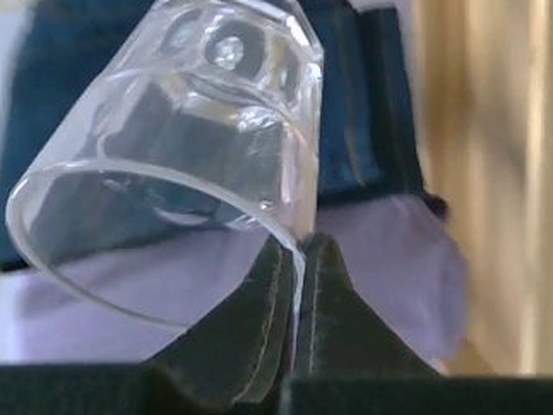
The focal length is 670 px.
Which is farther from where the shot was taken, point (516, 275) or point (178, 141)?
point (516, 275)

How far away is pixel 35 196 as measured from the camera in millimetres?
134

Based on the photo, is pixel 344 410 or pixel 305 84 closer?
pixel 344 410

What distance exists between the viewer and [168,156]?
12.6 cm

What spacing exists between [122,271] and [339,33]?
334mm

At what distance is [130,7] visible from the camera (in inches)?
19.95

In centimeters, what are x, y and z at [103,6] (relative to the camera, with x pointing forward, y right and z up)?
(51.3, -13.1, 15.3)

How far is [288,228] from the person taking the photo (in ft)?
0.412

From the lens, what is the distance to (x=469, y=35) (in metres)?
0.596

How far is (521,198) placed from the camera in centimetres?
56.7

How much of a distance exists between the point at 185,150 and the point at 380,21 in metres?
0.363

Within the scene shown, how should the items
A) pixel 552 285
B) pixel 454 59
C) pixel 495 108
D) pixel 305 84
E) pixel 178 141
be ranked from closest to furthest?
pixel 178 141 < pixel 305 84 < pixel 552 285 < pixel 495 108 < pixel 454 59

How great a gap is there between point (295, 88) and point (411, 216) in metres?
0.388

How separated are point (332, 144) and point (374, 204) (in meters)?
0.150

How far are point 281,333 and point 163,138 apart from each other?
5.3 cm

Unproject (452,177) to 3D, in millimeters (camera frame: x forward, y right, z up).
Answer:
(682, 183, 31)

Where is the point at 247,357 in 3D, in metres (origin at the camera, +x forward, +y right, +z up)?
(0.082, -0.003, -0.018)

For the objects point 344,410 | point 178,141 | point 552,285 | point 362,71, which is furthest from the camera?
point 552,285

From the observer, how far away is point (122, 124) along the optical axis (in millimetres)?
130

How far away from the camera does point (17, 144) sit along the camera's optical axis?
440 millimetres

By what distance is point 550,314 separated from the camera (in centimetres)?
49.3

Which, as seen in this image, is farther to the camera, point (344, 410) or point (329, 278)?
point (329, 278)

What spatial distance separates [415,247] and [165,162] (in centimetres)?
40.6
